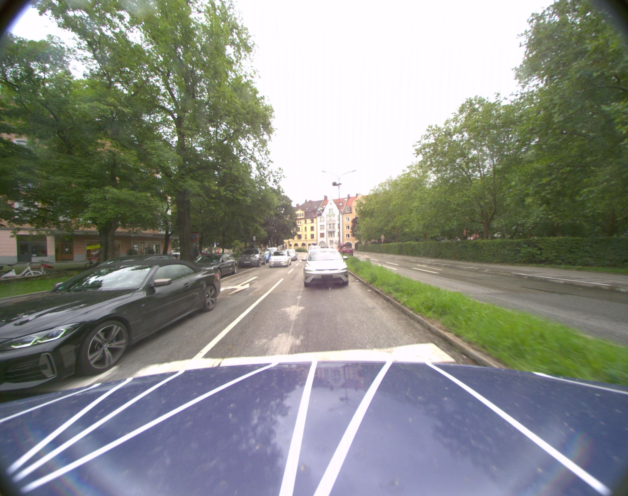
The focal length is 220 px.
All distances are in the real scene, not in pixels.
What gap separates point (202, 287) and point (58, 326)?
9.18 feet

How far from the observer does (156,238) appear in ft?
123

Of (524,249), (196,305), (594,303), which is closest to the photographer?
(196,305)

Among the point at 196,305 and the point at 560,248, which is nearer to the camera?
the point at 196,305

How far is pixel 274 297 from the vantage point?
7.72 metres

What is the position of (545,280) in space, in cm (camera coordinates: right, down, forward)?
(1040, 148, 986)

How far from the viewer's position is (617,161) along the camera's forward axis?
10.5 meters

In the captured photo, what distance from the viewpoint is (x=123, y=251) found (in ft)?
106

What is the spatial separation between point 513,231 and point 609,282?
6063 cm

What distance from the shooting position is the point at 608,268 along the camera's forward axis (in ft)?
36.9

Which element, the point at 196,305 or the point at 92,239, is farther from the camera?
the point at 92,239

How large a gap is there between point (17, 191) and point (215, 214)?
16521 millimetres

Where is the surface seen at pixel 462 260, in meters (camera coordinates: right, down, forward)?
(13.60, 1.11, 20.21)

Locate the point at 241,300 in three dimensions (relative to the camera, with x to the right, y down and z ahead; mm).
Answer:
(-2465, 1789, 7560)

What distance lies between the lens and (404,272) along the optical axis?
14.4 m

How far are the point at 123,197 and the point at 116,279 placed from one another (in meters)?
9.84

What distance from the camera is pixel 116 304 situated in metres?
3.36

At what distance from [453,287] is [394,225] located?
129ft

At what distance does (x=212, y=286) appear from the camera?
5868 mm

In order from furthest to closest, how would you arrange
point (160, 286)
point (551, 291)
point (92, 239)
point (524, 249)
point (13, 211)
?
point (92, 239) > point (524, 249) > point (13, 211) > point (551, 291) > point (160, 286)

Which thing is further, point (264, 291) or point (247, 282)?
point (247, 282)

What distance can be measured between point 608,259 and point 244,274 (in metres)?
20.4

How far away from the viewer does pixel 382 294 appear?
272 inches
